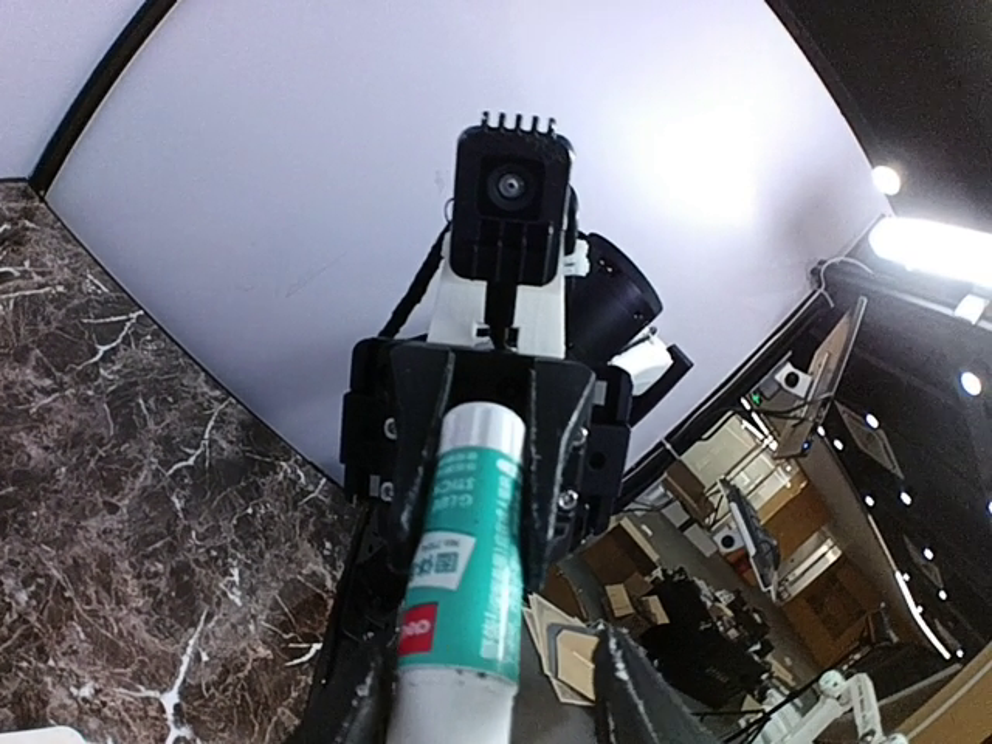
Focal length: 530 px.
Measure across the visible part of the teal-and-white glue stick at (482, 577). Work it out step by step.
Physical span ≈ 2.2 cm
Endpoints: (411, 570), (522, 581)
Span in the image = sqrt((522 - 411)^2 + (581 - 570)^2) = 112 px
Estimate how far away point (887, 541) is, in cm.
409.5
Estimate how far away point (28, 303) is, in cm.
43.5
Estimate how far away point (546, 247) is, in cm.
16.4
